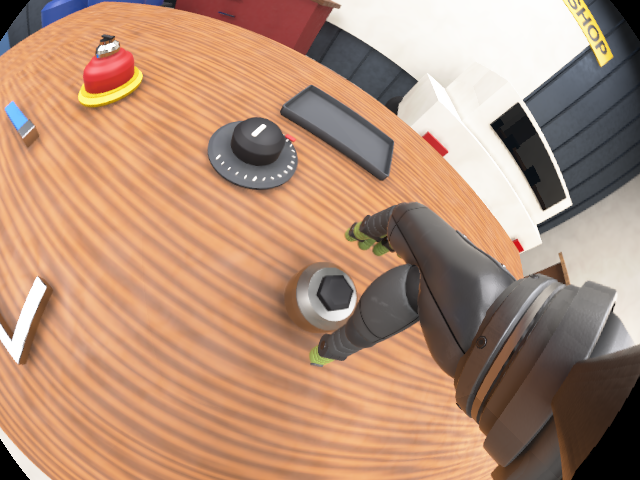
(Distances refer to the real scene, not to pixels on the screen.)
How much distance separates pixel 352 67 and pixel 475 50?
62.83 inches

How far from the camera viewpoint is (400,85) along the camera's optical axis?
2329mm

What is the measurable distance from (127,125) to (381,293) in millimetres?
361

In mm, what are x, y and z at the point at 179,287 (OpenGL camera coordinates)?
(-132, -45, -182)

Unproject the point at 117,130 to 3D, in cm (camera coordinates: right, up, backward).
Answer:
(-27.4, 14.8, -19.4)

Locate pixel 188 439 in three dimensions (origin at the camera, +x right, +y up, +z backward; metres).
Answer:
(-0.120, -0.182, -0.124)

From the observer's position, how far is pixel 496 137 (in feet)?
3.955

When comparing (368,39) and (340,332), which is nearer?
(340,332)

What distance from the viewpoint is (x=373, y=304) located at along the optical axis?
3.96 inches

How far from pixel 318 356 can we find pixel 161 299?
15.0 cm

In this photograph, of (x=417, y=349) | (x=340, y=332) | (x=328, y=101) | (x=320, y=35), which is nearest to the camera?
(x=340, y=332)

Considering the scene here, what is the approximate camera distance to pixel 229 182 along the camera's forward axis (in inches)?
9.84

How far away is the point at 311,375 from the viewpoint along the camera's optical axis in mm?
206

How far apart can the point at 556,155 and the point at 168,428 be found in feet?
14.218

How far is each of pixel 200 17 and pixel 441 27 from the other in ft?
8.606

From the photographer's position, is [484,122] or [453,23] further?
[453,23]

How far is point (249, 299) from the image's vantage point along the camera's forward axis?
0.211m

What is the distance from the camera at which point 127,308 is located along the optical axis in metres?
0.149

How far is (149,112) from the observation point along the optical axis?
0.227 m

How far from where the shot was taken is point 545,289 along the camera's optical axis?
1.69 inches

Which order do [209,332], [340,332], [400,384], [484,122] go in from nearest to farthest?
[340,332], [209,332], [400,384], [484,122]

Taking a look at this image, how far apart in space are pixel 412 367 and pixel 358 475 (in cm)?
16.9

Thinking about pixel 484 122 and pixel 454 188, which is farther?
pixel 484 122
